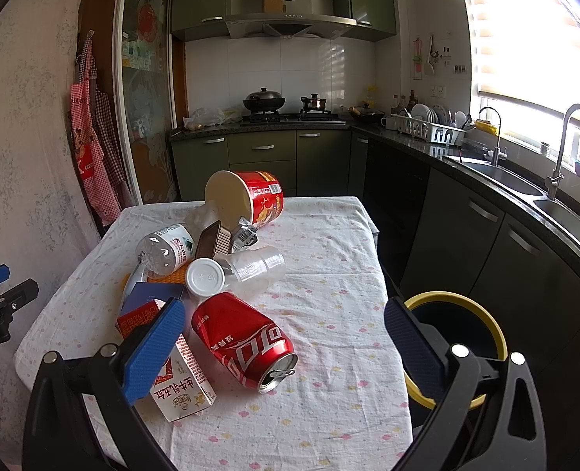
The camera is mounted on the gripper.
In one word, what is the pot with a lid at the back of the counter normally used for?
Cooking
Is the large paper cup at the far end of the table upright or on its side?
On its side
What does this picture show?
A robot gripper reaches over a kitchen table with a pile of packaging, including a red drink can and bottles, with dark cabinets, a stove and a sink around it.
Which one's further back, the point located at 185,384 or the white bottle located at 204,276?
white bottle
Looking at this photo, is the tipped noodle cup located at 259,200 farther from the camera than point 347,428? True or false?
True.
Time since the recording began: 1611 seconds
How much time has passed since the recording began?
1611 seconds
